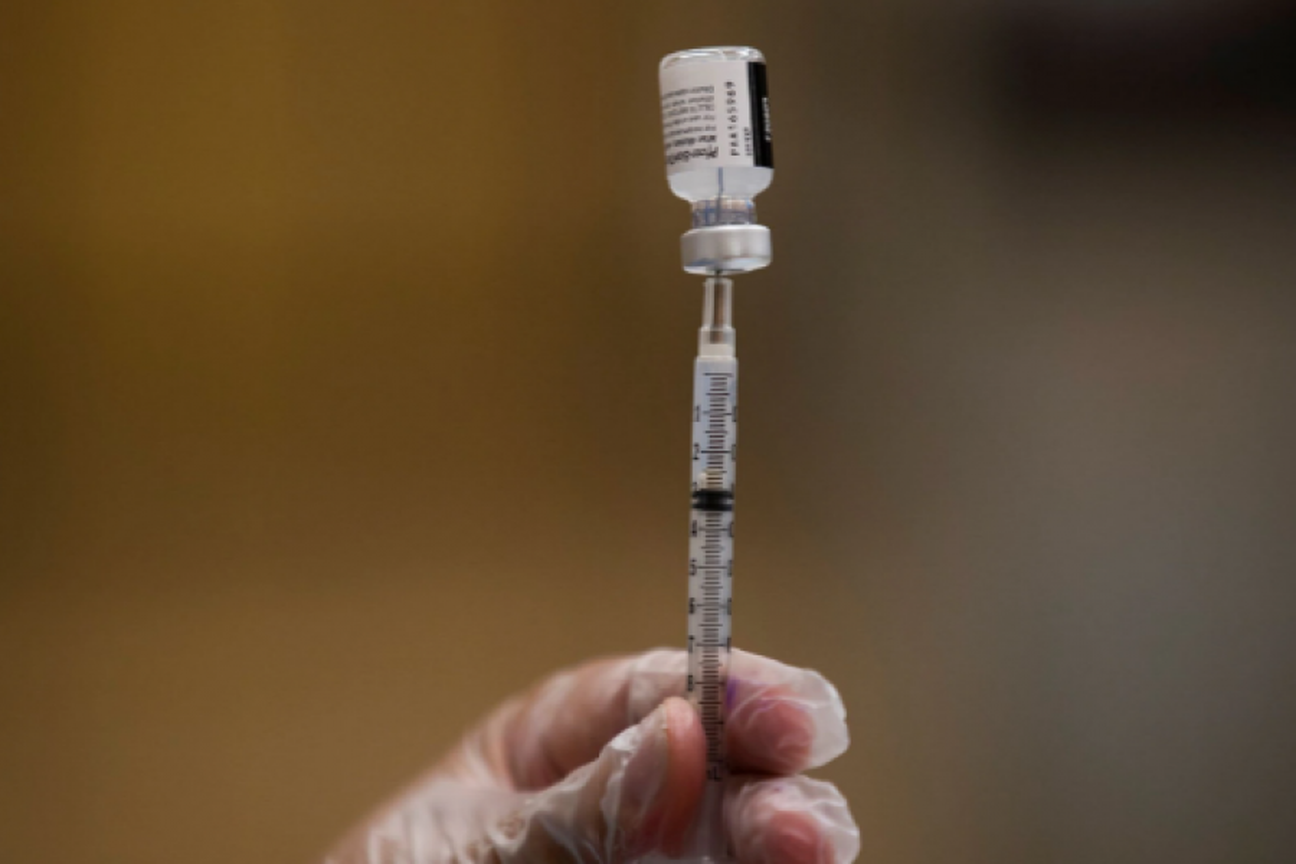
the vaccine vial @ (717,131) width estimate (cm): 1.6
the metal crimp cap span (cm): 1.3
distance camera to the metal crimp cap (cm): 22.5
